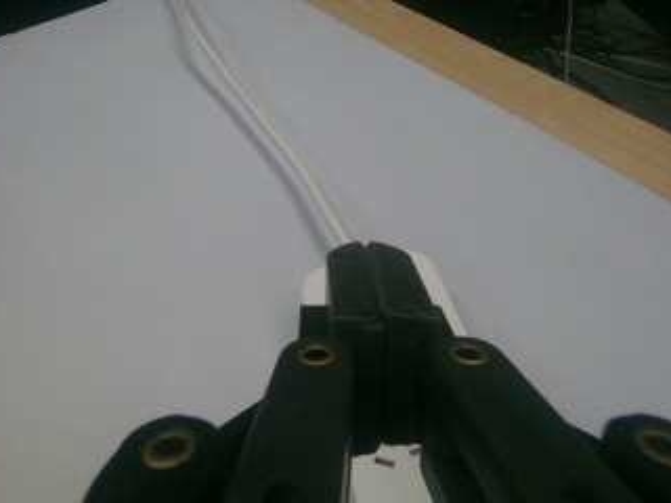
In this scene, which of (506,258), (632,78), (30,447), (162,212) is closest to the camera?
(30,447)

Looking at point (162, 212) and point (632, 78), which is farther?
point (632, 78)

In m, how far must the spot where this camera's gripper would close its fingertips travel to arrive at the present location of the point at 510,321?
0.157

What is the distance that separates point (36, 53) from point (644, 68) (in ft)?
6.510

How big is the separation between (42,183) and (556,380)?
1.094 feet

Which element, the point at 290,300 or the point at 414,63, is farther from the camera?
the point at 414,63

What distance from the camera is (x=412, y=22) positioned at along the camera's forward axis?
46.3 centimetres

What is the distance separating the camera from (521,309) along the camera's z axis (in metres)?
0.245

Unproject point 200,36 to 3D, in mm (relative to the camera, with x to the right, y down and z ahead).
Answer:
(-123, -195, 406)

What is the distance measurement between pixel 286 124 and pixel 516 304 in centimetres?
20.4

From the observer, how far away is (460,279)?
256 mm

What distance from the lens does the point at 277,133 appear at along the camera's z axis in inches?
12.67

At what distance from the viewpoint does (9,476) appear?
19.0cm

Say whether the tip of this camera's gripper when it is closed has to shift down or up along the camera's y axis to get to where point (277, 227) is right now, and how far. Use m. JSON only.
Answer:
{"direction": "up", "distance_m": 0.023}

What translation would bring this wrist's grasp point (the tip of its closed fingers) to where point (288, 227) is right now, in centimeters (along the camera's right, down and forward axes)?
(-3.3, -2.3, 16.6)

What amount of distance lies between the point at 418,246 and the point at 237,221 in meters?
0.111

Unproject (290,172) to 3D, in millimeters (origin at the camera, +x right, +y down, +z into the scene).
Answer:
(-31, -54, 310)

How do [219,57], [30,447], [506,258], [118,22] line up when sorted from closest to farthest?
[30,447], [506,258], [219,57], [118,22]

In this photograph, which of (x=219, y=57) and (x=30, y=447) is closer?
(x=30, y=447)

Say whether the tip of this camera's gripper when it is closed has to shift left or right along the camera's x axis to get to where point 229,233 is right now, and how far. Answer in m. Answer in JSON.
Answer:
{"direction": "left", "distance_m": 0.069}

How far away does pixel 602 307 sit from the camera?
24.6 centimetres

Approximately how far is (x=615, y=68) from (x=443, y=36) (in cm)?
163.4

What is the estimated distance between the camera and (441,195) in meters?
0.295

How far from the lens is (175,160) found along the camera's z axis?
0.316 m

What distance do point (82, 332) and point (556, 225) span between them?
278mm

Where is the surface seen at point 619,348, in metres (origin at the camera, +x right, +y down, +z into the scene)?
(0.141, 0.049, 0.232)

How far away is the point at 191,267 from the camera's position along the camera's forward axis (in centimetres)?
26.0
